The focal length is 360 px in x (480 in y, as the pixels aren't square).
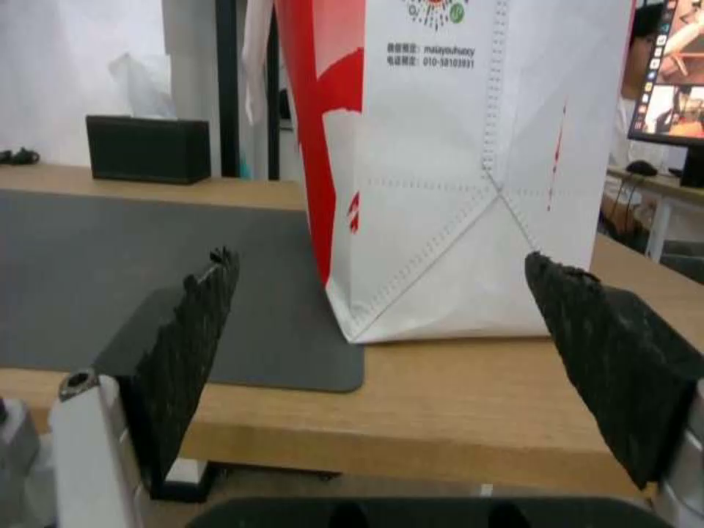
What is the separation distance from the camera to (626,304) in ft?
0.298

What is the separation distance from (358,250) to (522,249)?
11.7 centimetres

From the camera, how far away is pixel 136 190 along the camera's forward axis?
0.668 metres

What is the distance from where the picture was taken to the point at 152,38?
77.5cm

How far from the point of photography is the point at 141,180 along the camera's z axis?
0.728m

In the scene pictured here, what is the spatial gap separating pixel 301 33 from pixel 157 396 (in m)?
0.209

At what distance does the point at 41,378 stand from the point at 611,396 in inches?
11.57

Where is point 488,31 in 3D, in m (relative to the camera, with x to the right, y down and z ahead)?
(0.086, -0.111, 0.223)

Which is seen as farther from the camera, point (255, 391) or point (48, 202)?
point (48, 202)

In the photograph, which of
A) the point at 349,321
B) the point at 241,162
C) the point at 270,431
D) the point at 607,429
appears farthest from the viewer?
the point at 241,162

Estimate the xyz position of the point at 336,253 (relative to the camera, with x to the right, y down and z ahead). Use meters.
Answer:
(-0.013, -0.006, 0.257)

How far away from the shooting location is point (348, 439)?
0.190 metres

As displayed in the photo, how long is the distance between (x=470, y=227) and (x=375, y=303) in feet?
0.251

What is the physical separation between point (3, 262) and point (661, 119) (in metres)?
1.399

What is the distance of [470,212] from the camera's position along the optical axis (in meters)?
0.242

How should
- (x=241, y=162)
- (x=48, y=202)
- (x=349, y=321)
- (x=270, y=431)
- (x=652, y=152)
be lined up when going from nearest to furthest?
1. (x=270, y=431)
2. (x=349, y=321)
3. (x=48, y=202)
4. (x=241, y=162)
5. (x=652, y=152)

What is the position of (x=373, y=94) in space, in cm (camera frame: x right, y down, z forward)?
(1.3, -8.2, 22.7)

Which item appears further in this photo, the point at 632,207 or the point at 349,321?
the point at 632,207

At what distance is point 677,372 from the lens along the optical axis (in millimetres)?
73

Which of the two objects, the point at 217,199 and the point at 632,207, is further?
the point at 632,207

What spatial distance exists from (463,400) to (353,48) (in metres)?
0.178

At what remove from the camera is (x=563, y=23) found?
0.227 m

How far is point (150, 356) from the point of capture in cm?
7.8
